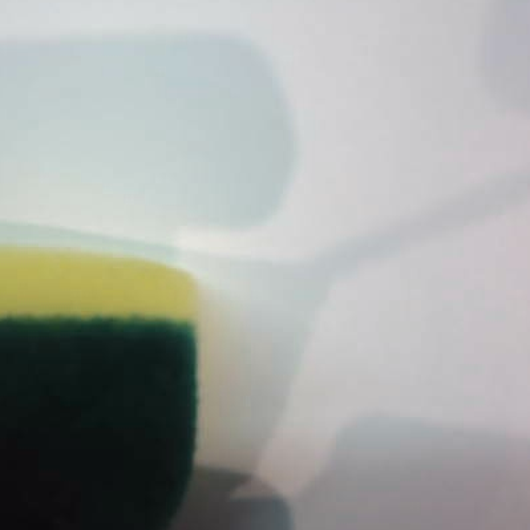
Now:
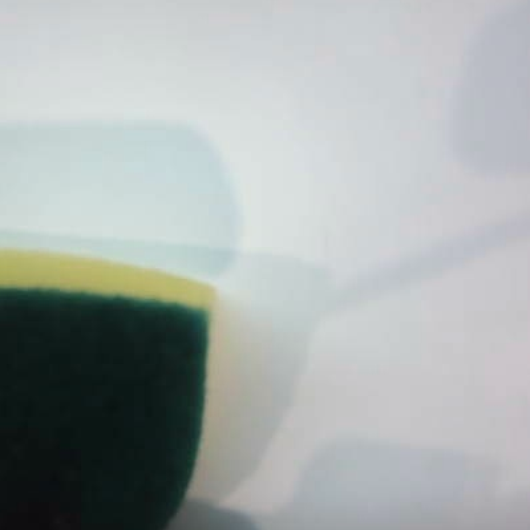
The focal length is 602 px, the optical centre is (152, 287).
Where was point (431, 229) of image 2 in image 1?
out of view
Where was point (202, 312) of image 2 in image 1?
moved
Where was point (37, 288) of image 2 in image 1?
moved
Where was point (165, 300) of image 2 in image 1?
moved
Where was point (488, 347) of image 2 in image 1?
out of view
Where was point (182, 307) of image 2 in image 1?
moved
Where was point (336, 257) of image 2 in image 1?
out of view
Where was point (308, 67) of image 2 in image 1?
out of view
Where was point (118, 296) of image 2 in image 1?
moved
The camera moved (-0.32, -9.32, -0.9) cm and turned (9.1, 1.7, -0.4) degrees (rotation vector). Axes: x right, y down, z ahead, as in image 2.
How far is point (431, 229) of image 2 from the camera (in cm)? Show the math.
Same point in image 1: out of view, so can't triangulate
Depth by eye: about 8.7 cm
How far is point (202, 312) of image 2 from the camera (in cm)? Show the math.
Same point in image 1: it moved, so can't triangulate
Depth by eye: about 9.2 cm
